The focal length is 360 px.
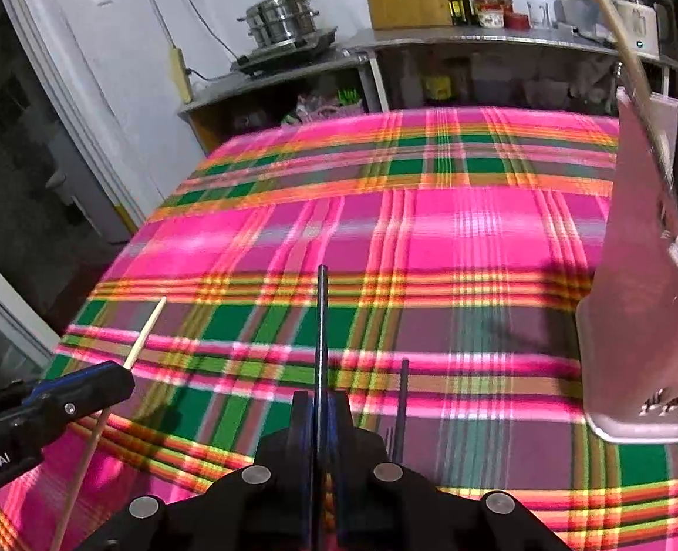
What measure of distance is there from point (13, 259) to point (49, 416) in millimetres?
2951

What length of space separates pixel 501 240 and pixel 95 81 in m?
1.246

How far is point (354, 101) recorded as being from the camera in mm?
1115

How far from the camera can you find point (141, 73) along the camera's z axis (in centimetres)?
99.9

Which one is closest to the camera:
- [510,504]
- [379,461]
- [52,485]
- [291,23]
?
[510,504]

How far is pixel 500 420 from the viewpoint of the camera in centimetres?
16.2

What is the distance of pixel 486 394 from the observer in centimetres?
17.5

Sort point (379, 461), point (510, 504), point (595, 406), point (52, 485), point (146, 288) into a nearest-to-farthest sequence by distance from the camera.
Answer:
point (510, 504), point (379, 461), point (595, 406), point (52, 485), point (146, 288)

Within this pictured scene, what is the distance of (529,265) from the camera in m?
0.228

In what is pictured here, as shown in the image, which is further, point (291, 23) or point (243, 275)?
point (291, 23)

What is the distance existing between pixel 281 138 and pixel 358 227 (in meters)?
0.297

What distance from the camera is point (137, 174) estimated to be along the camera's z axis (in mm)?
1116

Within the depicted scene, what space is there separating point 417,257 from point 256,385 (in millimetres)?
144

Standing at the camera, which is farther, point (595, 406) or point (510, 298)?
point (510, 298)

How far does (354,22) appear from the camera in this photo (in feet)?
4.137

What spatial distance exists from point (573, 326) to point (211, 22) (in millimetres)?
1780

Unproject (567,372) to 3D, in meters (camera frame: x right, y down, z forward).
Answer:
(0.129, 0.050, 0.168)

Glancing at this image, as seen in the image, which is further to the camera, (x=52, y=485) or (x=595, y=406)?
(x=52, y=485)

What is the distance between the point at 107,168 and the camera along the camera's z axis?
1.068 m

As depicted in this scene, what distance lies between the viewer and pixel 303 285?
270 mm

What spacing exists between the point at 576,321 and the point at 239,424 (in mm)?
219

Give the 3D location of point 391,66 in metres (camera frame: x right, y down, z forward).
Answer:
(0.210, -0.809, 1.220)

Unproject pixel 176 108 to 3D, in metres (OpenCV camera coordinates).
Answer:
(-0.605, -0.657, 1.184)
